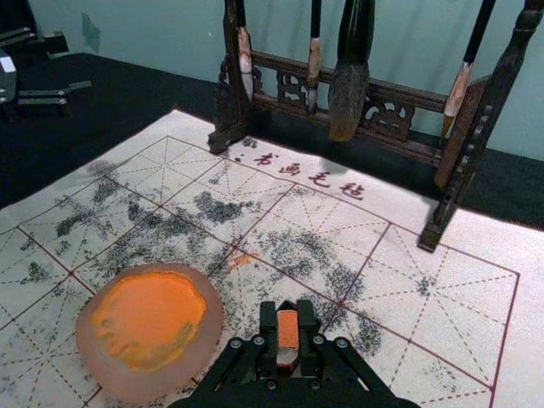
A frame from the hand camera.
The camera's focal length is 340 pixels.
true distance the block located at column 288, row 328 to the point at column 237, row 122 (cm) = 30.1
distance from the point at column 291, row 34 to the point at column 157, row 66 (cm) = 29.8
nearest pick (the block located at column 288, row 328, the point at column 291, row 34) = block located at column 288, row 328
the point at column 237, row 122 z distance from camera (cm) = 40.2
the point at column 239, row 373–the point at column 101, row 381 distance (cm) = 13.4
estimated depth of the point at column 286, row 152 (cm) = 39.0
